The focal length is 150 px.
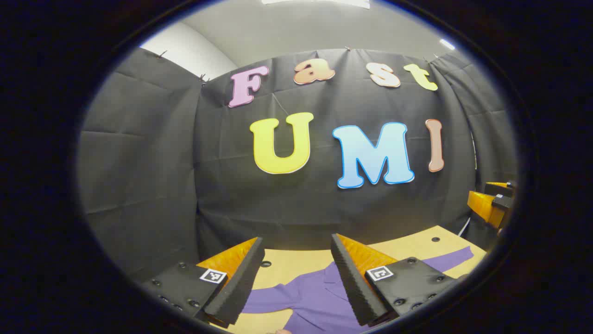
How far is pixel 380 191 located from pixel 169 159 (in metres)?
1.34

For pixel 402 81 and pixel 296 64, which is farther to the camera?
pixel 296 64

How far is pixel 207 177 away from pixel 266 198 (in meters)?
0.50

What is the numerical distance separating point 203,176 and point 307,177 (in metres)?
0.76

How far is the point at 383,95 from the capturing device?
66.7cm

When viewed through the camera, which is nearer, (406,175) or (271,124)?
(406,175)

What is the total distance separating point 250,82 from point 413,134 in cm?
118.6

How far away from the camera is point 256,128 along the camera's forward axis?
34.73 inches

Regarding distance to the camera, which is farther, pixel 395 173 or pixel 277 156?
pixel 277 156

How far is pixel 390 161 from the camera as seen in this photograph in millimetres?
637

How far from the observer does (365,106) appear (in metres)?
0.70

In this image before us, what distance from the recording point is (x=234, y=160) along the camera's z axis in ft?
2.92

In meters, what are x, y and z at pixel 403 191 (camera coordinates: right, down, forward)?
(0.550, 0.128, 0.613)

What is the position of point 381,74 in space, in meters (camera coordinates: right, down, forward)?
(0.569, -0.722, 0.663)

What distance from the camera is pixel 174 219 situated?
0.70 metres

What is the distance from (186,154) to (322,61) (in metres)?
1.32

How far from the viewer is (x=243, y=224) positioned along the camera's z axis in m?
0.83

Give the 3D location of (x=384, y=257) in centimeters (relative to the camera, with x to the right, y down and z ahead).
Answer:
(7.1, 8.0, 8.3)

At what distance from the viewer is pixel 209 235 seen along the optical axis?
2.873 feet

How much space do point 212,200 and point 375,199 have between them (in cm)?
101.8

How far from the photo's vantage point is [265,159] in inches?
32.99
